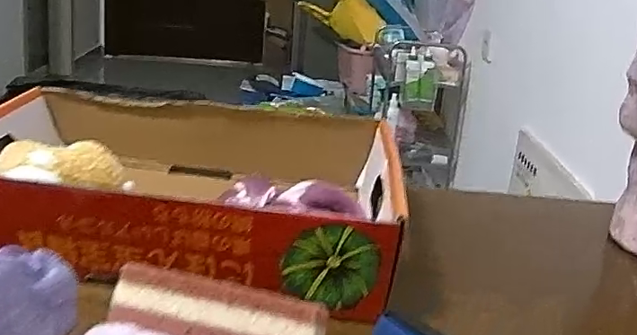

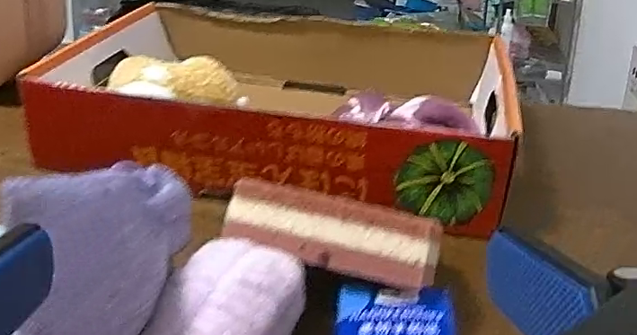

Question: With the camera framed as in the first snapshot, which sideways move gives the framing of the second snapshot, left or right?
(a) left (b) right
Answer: a

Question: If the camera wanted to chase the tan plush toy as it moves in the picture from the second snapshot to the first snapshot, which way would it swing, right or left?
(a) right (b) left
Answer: b

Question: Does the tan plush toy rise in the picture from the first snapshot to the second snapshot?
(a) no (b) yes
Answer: b

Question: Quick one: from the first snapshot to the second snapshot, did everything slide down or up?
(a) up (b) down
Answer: a

